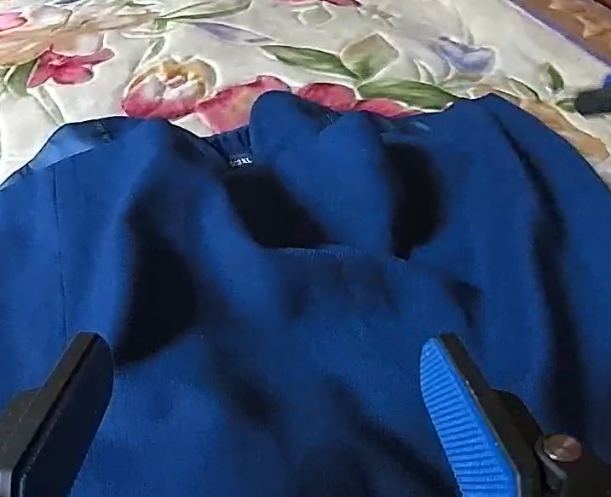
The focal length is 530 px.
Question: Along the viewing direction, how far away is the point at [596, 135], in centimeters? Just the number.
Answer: 42.2

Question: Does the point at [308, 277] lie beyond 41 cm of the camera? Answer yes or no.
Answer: no

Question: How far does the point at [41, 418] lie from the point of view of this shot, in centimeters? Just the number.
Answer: 7.9

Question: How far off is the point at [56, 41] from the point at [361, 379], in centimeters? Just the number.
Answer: 50.2

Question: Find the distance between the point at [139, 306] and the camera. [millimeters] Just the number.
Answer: 204

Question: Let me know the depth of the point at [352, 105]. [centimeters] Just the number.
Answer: 42.1

